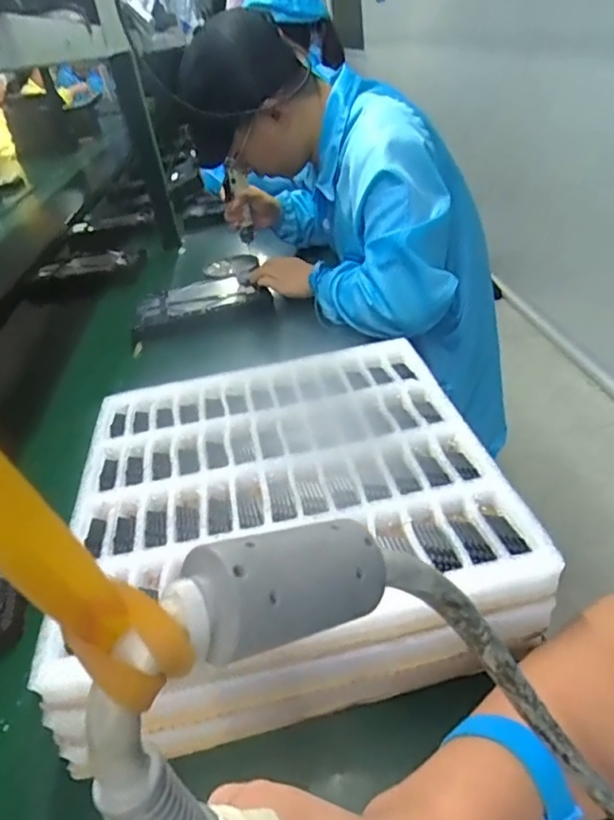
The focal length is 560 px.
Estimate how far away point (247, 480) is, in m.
0.454
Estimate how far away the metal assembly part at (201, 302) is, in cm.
98.5
